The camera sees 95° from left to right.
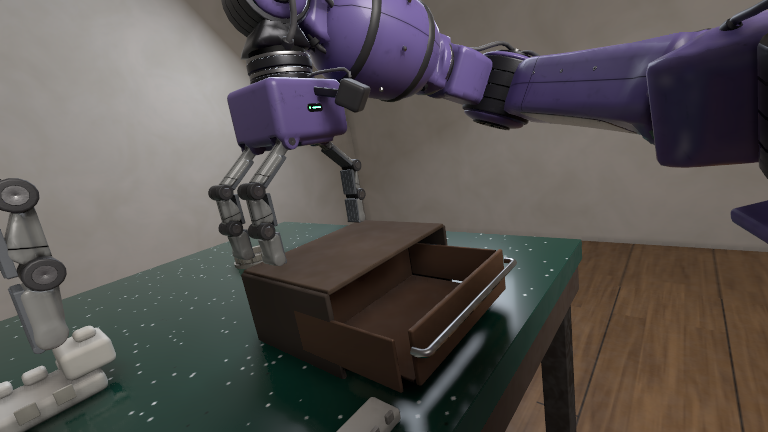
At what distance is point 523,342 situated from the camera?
1.758ft

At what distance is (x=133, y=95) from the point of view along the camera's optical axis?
2.41 m

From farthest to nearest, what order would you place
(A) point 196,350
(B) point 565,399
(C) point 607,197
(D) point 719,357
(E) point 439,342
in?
(C) point 607,197 → (D) point 719,357 → (B) point 565,399 → (A) point 196,350 → (E) point 439,342

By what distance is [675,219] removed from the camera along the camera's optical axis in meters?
2.36

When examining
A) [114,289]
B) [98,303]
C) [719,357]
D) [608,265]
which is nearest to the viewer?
[98,303]

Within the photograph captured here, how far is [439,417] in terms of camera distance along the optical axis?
15.59 inches

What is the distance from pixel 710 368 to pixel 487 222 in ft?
6.49

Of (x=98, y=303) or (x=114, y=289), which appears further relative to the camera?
(x=114, y=289)

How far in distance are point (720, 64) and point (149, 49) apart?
122.32 inches

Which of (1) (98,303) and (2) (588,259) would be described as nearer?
(1) (98,303)

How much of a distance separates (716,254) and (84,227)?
396.4 cm

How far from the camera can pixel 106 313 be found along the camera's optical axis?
867mm

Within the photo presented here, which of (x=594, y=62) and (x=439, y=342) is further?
(x=439, y=342)

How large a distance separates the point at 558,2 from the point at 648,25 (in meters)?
0.58

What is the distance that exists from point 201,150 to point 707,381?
3.19 metres

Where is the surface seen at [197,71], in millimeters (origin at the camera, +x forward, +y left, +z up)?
(2720, 1437, 1113)

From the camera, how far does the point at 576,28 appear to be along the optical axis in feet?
7.90

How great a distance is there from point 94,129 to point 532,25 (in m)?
3.06

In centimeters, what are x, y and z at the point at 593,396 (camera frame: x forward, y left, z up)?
(130.9, -77.7, -66.9)

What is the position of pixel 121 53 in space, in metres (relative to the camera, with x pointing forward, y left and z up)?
(2.351, 1.749, 1.083)

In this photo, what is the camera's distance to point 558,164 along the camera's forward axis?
8.916 ft

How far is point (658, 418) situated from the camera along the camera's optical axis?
3.869 feet

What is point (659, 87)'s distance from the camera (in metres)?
0.26
